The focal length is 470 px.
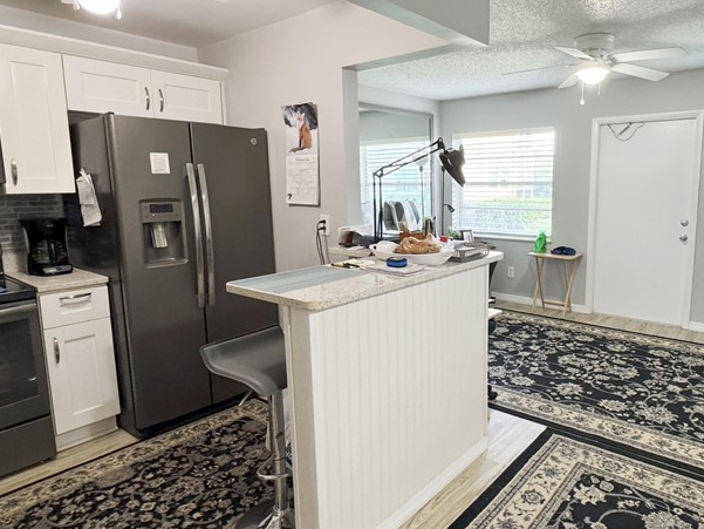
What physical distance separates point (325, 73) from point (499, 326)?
2.81 metres

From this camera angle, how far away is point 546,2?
2.35 meters

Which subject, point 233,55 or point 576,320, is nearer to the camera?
point 233,55

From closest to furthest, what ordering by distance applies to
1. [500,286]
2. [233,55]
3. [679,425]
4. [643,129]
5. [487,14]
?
[487,14], [679,425], [233,55], [643,129], [500,286]

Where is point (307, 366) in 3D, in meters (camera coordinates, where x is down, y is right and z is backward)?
(0.33, -0.12, -1.58)

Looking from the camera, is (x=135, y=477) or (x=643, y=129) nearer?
(x=135, y=477)

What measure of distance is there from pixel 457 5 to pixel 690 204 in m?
3.27

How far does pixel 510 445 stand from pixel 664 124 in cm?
333

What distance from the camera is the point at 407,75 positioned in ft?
13.5

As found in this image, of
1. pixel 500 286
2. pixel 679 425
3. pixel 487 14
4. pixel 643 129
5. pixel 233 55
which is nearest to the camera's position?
pixel 487 14

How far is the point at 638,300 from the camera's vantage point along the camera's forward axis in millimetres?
4226

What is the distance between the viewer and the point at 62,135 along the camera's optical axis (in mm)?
2832

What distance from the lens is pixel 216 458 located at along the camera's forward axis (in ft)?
8.49

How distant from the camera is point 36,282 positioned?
9.08 ft

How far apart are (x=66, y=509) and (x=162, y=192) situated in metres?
1.53

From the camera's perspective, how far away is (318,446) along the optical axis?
1633 mm

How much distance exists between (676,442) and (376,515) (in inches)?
66.1

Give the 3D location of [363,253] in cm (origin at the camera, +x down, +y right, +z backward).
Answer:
(-5, 8, -224)

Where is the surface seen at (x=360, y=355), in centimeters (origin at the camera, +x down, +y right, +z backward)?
(33, 5, -171)

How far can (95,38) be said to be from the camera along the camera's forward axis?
3254 mm

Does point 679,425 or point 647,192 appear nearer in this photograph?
point 679,425

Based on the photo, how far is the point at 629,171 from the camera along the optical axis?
4114mm

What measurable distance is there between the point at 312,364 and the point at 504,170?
4255 millimetres
